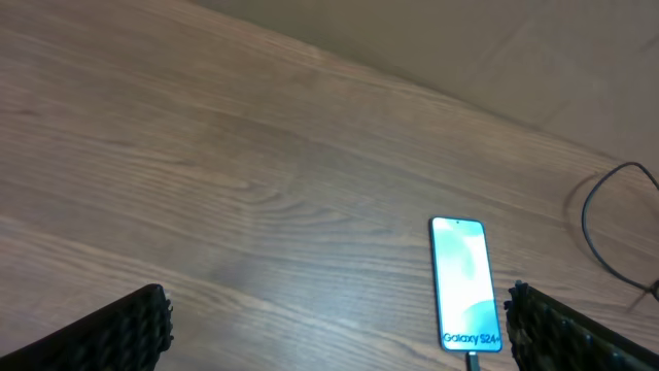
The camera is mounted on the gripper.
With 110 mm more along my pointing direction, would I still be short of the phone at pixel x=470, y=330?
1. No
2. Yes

2. Yes

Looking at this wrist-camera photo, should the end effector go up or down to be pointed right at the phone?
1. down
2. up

1. down

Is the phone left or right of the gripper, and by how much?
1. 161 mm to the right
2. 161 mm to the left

1. 161 mm to the right

